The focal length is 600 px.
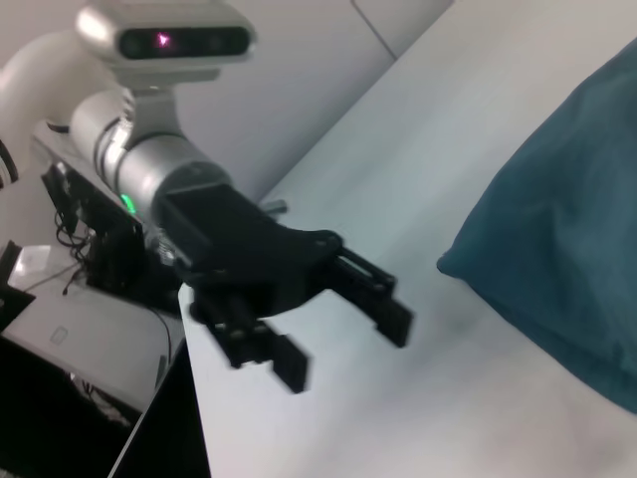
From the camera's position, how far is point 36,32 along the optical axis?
2.218 feet

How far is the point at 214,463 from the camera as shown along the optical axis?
0.470 m

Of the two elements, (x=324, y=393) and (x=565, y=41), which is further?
(x=565, y=41)

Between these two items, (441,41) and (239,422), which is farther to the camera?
(441,41)

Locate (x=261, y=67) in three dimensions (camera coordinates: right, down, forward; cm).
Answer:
(-8.1, -22.3, 77.4)

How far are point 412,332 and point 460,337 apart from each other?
0.043 metres

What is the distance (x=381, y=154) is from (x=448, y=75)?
115 millimetres

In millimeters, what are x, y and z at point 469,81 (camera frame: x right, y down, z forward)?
(145, -160, 604)

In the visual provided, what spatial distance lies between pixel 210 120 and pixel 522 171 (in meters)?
0.511

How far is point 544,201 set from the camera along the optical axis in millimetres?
342

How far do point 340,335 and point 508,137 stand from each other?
20.8 cm

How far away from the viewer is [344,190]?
2.090 feet

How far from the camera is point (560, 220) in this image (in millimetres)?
330

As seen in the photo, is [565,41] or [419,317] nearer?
[419,317]

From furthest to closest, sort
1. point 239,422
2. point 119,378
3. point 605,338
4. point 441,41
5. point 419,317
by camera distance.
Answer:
point 119,378
point 441,41
point 239,422
point 419,317
point 605,338

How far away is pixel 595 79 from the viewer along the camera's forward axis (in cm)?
38.1

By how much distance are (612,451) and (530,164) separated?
0.164 m

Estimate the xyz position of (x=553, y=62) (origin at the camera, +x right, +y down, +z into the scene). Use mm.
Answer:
(195, -152, 517)

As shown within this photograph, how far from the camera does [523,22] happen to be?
609 mm

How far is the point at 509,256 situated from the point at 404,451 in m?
0.128

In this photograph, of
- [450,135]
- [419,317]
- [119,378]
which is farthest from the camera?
[119,378]

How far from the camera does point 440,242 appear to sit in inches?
18.00

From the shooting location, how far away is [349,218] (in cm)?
58.6
